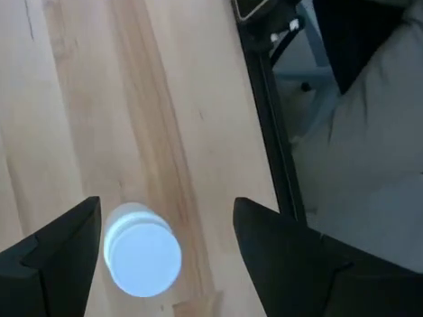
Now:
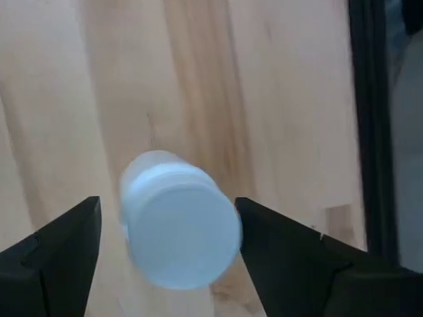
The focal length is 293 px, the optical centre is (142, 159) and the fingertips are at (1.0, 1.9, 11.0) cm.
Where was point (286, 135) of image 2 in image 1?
[221, 190]
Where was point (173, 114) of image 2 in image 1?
[137, 177]
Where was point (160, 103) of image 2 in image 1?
[127, 169]
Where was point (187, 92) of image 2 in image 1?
[146, 160]
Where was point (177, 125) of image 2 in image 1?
[140, 184]
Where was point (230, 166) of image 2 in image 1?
[182, 215]
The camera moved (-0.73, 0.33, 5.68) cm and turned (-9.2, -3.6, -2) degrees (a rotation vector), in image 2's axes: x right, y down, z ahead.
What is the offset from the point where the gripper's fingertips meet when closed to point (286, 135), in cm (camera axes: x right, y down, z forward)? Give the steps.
Match in image 1: (221, 190)
Lens distortion: small
Without the rotation = (221, 190) rotated by (9.2, 3.6, 2) degrees = (240, 146)
Parallax in x = 240 - 286 = -46 px
Pixels from centre = 240 - 142 = 98 px
Depth = (focal length * move right - pixels from centre * move ahead) / parallax = (293 * (-0.73) - 98 * 5.68) / (-46) = (-213.89 - 556.64) / (-46) = -770.53 / (-46) = 16.8 cm
Right of the camera = (x - centre x) * depth / focal length = (286 - 142) * 16.8 / 293 = 8.3 cm
Down from the camera = (y - centre y) * depth / focal length = (135 - 159) * 16.8 / 293 = -1.4 cm
From the fingertips = (right, down, depth) - fingertips = (8.3, -1.4, 16.8) - (1.0, 1.9, 11.0) = (7.3, -3.3, 5.8) cm
Between the fingers? no
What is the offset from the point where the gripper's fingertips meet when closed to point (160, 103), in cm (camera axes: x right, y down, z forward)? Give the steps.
Match in image 1: (127, 169)
Lens distortion: small
Without the rotation = (127, 169) rotated by (9.2, 3.6, 2) degrees = (146, 122)
Parallax in y = 122 - 103 = 19 px
Pixels from centre = 122 - 159 = -37 px
Depth = (focal length * move down - pixels from centre * move ahead) / parallax = (293 * 0.33 - (-37) * 5.68) / 19 = (96.69 - (-210.16)) / 19 = 306.85 / 19 = 16.2 cm
Right of the camera = (x - centre x) * depth / focal length = (160 - 142) * 16.2 / 293 = 1.0 cm
Down from the camera = (y - centre y) * depth / focal length = (103 - 159) * 16.2 / 293 = -3.1 cm
From the fingertips = (right, down, depth) - fingertips = (1.0, -3.1, 16.2) - (1.0, 1.9, 11.0) = (0.0, -5.0, 5.2) cm
Between the fingers? no
